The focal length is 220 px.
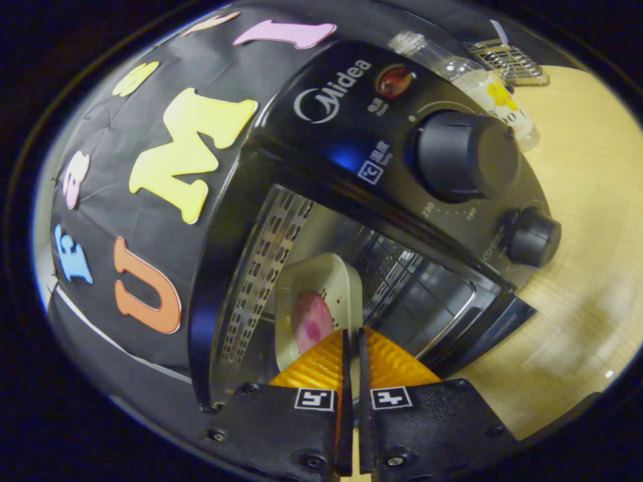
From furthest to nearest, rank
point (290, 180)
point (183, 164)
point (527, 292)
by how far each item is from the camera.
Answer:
point (183, 164), point (527, 292), point (290, 180)

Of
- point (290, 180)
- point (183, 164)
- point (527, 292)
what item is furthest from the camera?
point (183, 164)

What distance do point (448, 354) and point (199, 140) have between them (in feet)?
1.983

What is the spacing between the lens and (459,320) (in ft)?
0.397

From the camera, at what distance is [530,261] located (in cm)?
6.9

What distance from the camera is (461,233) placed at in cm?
7.3

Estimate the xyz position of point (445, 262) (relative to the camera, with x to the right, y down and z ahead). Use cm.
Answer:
(5.4, 1.1, 8.3)

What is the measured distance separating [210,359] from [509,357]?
7.95 inches

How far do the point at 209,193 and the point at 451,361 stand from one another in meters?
0.533

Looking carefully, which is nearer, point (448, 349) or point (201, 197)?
point (448, 349)

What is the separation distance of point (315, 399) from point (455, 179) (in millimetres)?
91

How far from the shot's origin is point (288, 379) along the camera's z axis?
0.072m

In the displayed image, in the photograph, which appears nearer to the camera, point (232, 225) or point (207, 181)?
point (232, 225)

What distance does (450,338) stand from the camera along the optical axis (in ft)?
0.404

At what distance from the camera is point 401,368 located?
7.5 centimetres

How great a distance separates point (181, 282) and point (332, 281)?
0.507 metres

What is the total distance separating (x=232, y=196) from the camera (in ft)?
0.217

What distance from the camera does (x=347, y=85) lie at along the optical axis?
46 mm

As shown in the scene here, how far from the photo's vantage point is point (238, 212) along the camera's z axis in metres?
0.070

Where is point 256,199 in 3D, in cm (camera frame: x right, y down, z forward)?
(-2.2, -1.5, 6.8)

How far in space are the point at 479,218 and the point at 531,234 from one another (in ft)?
0.121

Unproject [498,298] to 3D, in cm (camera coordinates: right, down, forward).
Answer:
(11.8, 4.5, 10.3)

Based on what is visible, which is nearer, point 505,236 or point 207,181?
point 505,236
